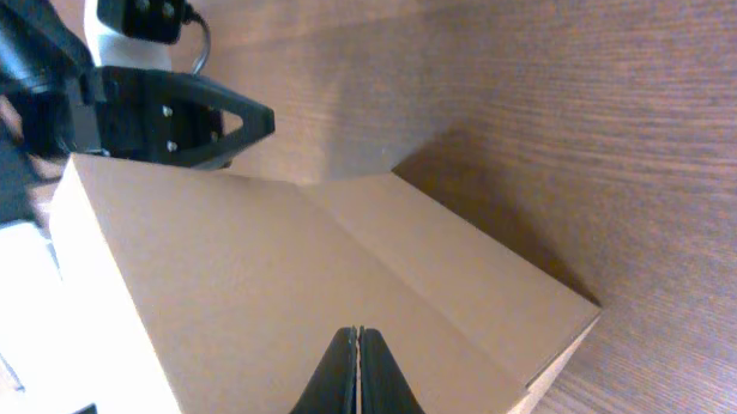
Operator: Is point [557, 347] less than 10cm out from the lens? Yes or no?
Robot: No.
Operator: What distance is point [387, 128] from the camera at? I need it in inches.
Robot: I'd estimate 13.4in.
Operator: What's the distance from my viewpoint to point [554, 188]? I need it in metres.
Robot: 0.245m or so.
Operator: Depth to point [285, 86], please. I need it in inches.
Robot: It's 17.6in away.
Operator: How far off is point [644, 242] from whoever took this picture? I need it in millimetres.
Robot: 215mm, roughly.
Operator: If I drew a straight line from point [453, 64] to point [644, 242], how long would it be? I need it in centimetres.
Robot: About 16.6cm apart.
